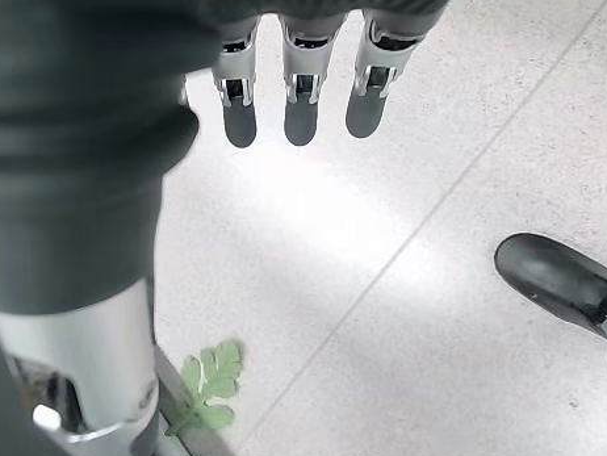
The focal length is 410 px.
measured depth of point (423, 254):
0.59 metres
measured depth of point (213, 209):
0.77 metres
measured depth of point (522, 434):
0.52 metres
